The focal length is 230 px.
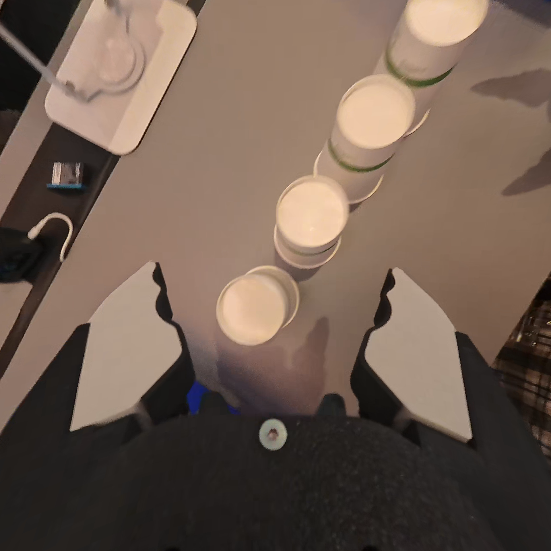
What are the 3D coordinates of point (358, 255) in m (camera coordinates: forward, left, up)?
(0.307, -0.110, 0.027)

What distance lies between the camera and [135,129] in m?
0.33

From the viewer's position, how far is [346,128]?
0.20 m

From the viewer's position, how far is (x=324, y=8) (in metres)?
0.31

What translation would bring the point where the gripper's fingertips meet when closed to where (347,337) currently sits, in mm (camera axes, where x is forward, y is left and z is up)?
(164, -96, -92)

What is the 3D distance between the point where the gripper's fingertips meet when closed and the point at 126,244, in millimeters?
293

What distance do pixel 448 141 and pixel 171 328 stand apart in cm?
38.8

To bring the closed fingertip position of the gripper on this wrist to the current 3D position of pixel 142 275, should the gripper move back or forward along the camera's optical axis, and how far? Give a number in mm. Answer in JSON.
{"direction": "back", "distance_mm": 39}

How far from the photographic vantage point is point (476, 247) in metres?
0.29

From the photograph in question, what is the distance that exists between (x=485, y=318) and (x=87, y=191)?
1.889ft

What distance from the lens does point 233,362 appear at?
322 millimetres

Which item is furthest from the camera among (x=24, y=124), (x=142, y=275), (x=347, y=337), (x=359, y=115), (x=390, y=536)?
(x=24, y=124)

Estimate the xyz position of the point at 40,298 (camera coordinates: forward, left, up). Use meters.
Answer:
(0.351, 0.357, -0.035)

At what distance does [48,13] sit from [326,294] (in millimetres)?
1143

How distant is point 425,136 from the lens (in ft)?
0.98

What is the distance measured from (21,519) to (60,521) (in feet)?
0.03

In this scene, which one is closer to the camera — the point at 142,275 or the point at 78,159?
the point at 142,275

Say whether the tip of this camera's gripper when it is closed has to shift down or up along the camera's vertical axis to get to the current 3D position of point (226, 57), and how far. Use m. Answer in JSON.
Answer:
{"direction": "up", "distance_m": 0.297}

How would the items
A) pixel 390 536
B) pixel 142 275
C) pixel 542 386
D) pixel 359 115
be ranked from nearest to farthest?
1. pixel 390 536
2. pixel 142 275
3. pixel 359 115
4. pixel 542 386

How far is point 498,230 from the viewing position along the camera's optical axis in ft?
0.95

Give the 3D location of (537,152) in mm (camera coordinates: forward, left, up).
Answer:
(286, -324, 152)

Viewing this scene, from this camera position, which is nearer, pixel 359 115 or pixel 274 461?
pixel 274 461

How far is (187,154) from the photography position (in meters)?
0.33

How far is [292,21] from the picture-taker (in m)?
0.32

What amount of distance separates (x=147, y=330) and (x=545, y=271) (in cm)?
42.9

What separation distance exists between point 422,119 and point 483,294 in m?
0.24

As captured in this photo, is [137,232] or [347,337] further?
[137,232]
